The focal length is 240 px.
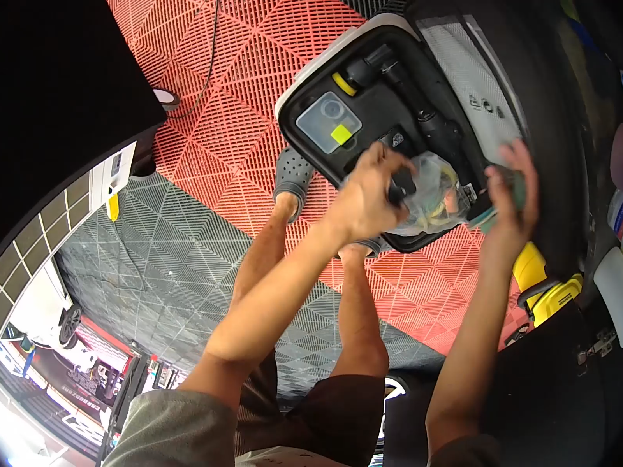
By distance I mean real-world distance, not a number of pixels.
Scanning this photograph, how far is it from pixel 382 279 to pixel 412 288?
16.3 centimetres

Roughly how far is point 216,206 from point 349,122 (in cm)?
63.6

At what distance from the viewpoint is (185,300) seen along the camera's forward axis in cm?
131.1

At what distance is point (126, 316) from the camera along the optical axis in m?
1.959

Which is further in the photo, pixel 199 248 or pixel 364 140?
pixel 199 248

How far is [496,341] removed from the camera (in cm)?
20.2

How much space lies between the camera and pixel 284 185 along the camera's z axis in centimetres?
66.2

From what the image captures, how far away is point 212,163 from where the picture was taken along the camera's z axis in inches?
28.09

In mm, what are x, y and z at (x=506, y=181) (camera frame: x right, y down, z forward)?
(204, -57, 184)

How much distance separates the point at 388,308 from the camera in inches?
42.20

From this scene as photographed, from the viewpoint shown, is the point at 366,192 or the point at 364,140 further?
the point at 364,140

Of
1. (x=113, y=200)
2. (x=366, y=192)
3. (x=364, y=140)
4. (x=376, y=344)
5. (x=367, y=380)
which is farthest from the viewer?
(x=113, y=200)

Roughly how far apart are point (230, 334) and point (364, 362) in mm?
340

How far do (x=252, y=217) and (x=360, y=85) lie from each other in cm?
62.8

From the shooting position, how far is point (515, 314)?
1.056 metres

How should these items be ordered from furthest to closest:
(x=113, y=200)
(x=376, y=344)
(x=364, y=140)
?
1. (x=113, y=200)
2. (x=376, y=344)
3. (x=364, y=140)

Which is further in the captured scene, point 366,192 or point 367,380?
point 367,380

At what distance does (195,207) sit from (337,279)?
64.7 centimetres

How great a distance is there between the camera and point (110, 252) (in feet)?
3.798

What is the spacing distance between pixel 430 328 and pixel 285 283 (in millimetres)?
1288

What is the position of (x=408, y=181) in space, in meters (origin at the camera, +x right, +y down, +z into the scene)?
(0.117, -0.064, 0.269)

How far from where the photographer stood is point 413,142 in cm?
34.4

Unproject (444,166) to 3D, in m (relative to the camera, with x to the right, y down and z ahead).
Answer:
(0.191, -0.097, 0.296)
